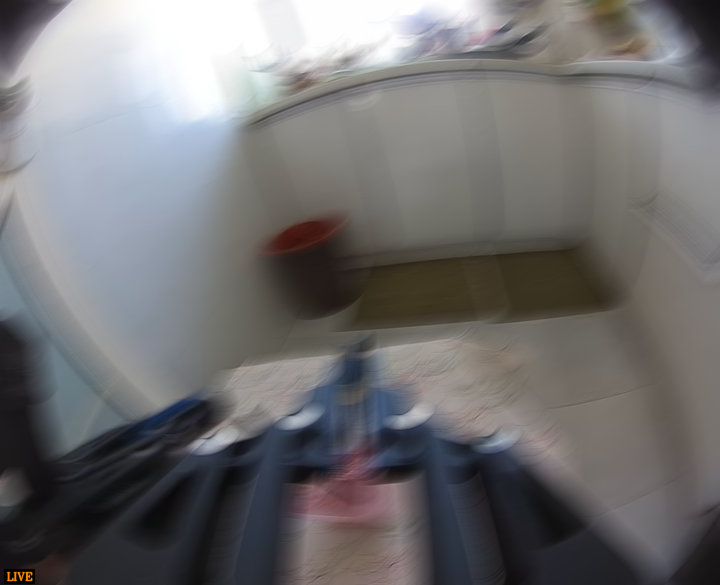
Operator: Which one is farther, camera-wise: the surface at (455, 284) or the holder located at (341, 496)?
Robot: the surface at (455, 284)
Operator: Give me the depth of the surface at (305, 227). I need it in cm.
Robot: 104.8 centimeters
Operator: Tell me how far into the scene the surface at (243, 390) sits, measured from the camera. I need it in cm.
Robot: 48.0 centimeters
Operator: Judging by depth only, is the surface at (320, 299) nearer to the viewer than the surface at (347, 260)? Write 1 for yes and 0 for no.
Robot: 1
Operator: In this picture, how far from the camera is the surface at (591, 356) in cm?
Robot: 55.4 centimeters
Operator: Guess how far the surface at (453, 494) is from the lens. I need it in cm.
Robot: 5.3 centimeters
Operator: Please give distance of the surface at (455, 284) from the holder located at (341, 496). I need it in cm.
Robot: 84.3 centimeters
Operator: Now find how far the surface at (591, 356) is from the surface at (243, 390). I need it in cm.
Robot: 87.3 centimeters
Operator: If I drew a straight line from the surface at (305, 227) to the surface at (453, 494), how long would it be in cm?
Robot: 106.9 centimeters
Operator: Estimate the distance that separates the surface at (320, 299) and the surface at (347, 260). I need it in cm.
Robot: 29.0 centimeters
